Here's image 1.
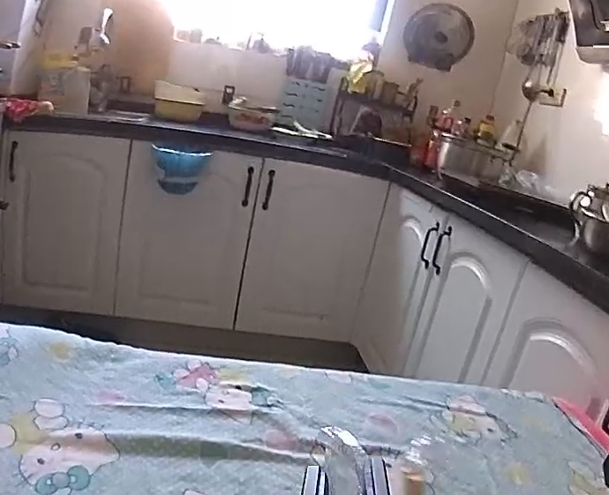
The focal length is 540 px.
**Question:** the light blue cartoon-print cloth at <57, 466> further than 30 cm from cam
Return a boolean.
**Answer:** True

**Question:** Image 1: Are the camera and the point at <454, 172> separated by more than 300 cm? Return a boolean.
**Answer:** False

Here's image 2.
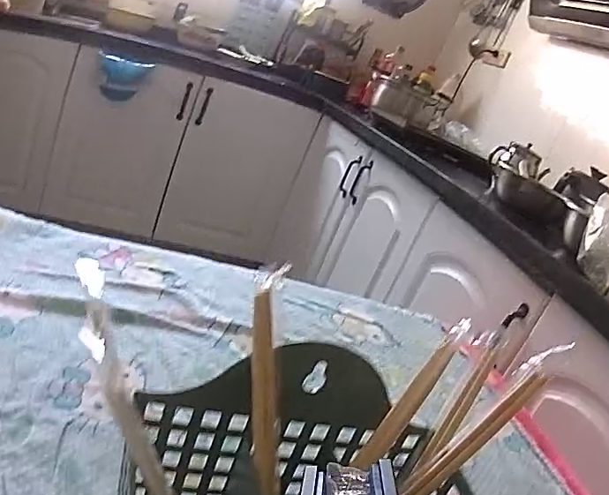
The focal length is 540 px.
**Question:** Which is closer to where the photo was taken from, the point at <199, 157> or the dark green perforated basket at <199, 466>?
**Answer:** dark green perforated basket at <199, 466>

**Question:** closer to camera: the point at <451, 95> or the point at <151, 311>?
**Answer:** point at <151, 311>

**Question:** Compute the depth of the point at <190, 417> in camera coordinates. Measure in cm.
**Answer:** 25.0

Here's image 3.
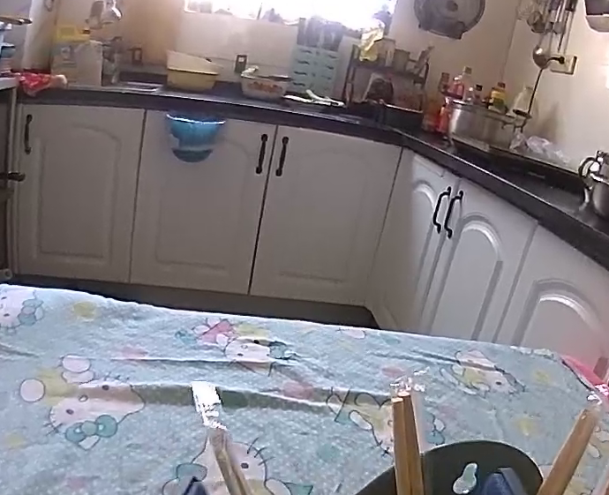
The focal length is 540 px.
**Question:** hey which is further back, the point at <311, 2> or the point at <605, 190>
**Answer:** point at <311, 2>

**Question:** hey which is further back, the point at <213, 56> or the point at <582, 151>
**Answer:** point at <213, 56>

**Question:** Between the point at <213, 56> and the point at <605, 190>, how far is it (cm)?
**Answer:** 161.7

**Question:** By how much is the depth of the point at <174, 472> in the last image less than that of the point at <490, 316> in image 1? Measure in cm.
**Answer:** 69.6

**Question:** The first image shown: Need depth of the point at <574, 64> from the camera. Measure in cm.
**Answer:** 173.9

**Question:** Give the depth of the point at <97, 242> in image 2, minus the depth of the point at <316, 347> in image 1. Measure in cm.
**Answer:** -121.9

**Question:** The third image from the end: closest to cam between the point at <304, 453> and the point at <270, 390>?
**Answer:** point at <304, 453>

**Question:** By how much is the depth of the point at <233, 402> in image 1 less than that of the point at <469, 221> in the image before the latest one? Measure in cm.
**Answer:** 44.3

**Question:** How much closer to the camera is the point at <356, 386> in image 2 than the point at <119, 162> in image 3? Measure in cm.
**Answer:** 136.1

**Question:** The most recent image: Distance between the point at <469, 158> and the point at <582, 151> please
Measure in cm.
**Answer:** 61.2

